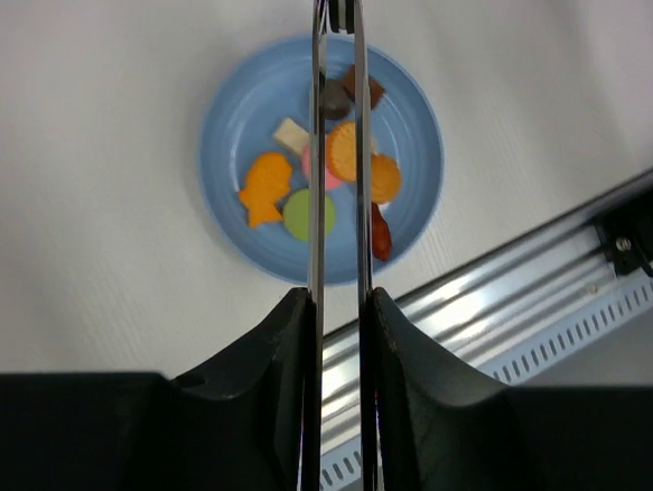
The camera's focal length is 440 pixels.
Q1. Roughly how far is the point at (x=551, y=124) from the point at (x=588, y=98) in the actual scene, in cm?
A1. 5 cm.

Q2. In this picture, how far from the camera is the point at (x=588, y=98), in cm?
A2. 41 cm.

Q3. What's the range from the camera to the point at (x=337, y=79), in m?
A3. 0.36 m.

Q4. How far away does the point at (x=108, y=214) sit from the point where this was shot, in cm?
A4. 35 cm.

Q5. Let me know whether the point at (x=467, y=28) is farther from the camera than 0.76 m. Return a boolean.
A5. False

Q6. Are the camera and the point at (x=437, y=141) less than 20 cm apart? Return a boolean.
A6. False

